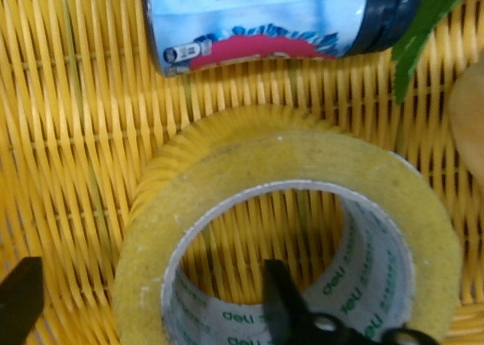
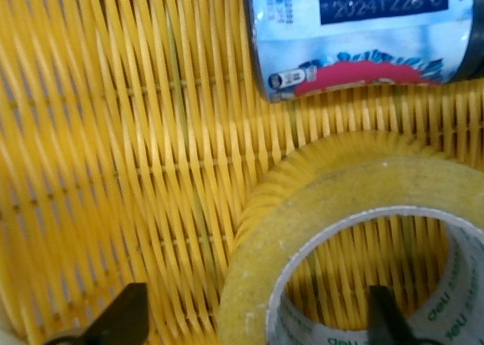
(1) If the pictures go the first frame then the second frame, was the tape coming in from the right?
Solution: no
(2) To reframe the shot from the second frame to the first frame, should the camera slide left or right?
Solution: right
